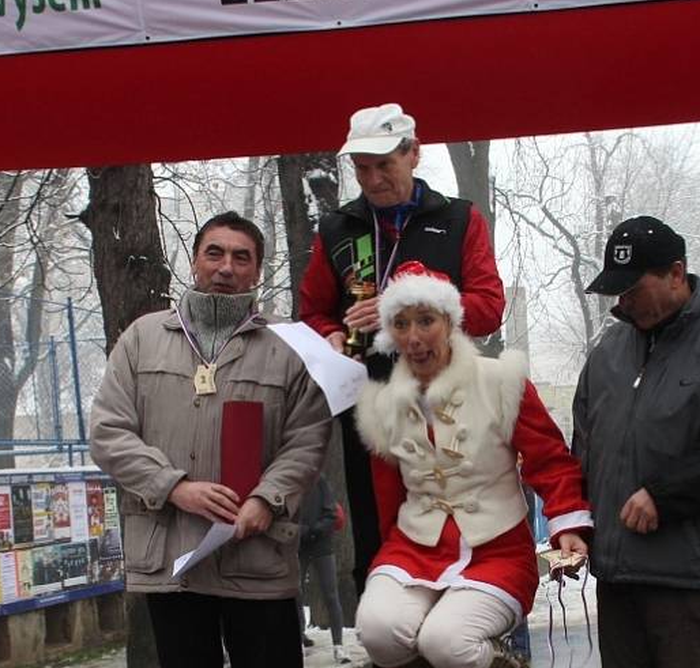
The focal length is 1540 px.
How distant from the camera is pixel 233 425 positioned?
4917 millimetres

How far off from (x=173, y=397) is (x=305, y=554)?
313 inches

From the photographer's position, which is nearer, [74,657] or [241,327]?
[241,327]

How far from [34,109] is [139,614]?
6469 mm

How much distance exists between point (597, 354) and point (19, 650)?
9.26 m

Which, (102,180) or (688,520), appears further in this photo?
(102,180)

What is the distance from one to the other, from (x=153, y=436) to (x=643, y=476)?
1.58 meters

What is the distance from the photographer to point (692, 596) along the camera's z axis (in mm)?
4550

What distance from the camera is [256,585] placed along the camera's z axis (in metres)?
4.88

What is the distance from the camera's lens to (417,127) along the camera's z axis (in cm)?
586

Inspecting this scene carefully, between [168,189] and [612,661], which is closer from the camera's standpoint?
[612,661]

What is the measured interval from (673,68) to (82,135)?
2.18m

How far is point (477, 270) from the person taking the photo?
199 inches

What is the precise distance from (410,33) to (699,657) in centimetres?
224

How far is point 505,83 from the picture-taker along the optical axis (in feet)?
18.3

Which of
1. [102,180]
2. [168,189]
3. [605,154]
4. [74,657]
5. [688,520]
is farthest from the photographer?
[605,154]

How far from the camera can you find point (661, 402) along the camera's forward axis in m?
4.63

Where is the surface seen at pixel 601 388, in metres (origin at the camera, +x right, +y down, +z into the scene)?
(0.79, 0.17, 4.84)

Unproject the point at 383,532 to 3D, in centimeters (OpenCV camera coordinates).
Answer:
(11, 63, 490)

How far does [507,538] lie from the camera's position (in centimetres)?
469

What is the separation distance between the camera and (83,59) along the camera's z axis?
5.37 metres

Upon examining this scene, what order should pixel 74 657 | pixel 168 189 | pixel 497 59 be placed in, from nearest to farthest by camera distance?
pixel 497 59
pixel 74 657
pixel 168 189

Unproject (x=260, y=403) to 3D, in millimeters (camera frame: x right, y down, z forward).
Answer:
(-287, 224, 4974)
